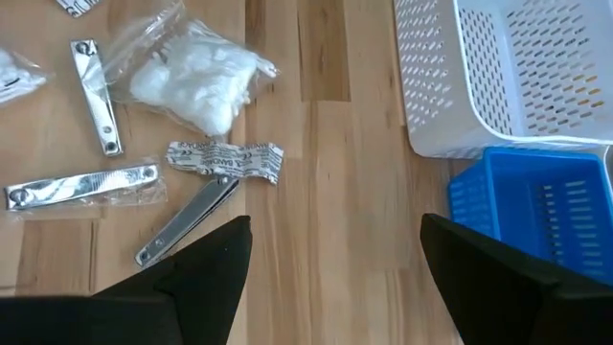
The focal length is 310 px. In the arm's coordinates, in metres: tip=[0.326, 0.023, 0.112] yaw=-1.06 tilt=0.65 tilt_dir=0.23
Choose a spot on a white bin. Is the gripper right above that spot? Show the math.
White bin: pixel (508, 58)
Going straight down, the gripper lands at: (289, 240)
Gap right in the image ≈ 0.223 m
Gap up in the image ≈ 0.187 m
Image right, in the arm's axes = (cos(yaw), sin(yaw)) = (cos(-1.06), sin(-1.06)) = (0.489, -0.872)
Image up, in the arm's axes = (-sin(yaw), cos(yaw)) = (0.872, 0.489)
Move = gap right × image right + gap up × image up = 0.223 × (0.489, -0.872) + 0.187 × (0.872, 0.489) = (0.272, -0.103) m
Target = tip + move = (0.326, 0.023) + (0.272, -0.103) = (0.598, -0.080) m
Length of the move = √(0.272² + (-0.103)²) = 0.291 m
Lined up (within 0.02 m)? 0.291 ≥ 0.02, so no
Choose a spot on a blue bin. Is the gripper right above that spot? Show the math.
Blue bin: pixel (531, 197)
Going straight down, the gripper lands at: (289, 240)
Gap right in the image ≈ 0.224 m
Gap up in the image ≈ 0.042 m
Image right, in the arm's axes = (cos(yaw), sin(yaw)) = (cos(-1.06), sin(-1.06)) = (0.489, -0.872)
Image up, in the arm's axes = (-sin(yaw), cos(yaw)) = (0.872, 0.489)
Move = gap right × image right + gap up × image up = 0.224 × (0.489, -0.872) + 0.042 × (0.872, 0.489) = (0.146, -0.175) m
Target = tip + move = (0.326, 0.023) + (0.146, -0.175) = (0.472, -0.152) m
Length of the move = √(0.146² + (-0.175)²) = 0.228 m
Lined up (within 0.02 m)? 0.228 ≥ 0.02, so no
